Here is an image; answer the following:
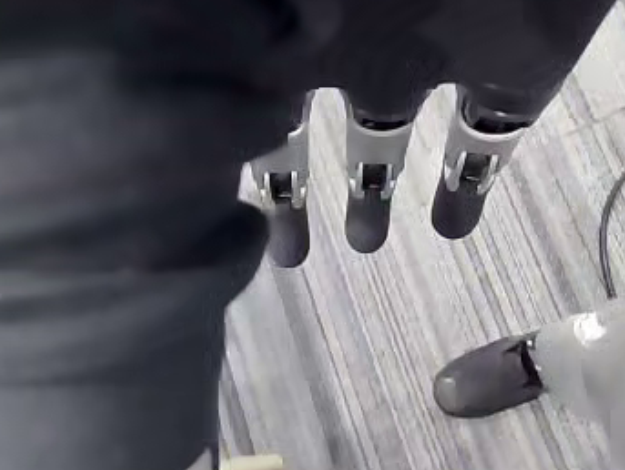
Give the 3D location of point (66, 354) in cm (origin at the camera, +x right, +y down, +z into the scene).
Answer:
(-2.2, 1.1, 5.0)

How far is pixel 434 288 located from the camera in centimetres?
63.2

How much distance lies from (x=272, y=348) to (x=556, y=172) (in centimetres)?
40.1

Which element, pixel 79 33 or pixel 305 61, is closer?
pixel 79 33

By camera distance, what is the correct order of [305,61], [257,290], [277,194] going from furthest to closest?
[257,290]
[277,194]
[305,61]

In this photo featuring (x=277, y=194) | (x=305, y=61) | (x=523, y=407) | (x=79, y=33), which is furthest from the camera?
(x=523, y=407)

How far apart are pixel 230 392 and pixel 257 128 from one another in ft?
2.319

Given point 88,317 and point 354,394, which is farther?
point 354,394

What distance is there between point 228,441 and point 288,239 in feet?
2.013

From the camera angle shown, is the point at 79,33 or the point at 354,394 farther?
the point at 354,394

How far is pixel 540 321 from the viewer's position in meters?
0.577

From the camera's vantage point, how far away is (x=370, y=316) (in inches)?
25.91

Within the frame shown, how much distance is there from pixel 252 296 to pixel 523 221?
35.3 cm

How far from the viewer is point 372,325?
655 millimetres

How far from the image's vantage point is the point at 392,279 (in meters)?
0.655

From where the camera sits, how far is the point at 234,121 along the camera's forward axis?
2.14 inches

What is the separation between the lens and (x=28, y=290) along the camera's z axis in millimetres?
49

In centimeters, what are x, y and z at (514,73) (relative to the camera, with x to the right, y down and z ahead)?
(3.4, -2.7, 9.5)

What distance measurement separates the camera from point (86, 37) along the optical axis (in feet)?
0.145

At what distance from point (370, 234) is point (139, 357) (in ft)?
0.512

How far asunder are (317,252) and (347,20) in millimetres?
636

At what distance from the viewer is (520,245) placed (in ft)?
1.977

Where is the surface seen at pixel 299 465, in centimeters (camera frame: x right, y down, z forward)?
(-1.6, 28.6, 66.0)
